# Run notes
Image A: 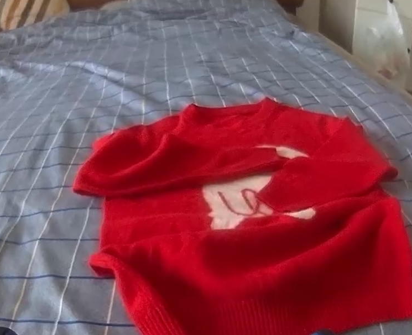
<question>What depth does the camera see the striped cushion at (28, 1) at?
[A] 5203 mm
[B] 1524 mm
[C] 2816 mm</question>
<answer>B</answer>
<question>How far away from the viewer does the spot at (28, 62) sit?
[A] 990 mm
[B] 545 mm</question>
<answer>A</answer>
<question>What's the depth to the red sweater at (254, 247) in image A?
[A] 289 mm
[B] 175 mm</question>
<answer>A</answer>
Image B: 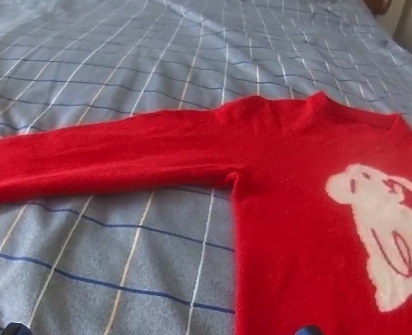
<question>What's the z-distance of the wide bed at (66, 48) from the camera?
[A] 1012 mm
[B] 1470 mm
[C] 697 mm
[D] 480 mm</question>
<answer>D</answer>
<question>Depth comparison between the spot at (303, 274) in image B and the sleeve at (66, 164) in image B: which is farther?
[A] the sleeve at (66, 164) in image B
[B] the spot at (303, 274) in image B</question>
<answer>A</answer>
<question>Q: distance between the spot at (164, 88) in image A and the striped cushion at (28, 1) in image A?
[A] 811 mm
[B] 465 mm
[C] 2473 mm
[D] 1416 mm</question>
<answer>D</answer>
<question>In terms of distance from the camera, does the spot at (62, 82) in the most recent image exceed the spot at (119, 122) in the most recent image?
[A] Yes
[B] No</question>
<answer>A</answer>
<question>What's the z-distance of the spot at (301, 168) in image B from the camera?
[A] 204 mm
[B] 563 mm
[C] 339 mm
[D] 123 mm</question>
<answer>C</answer>
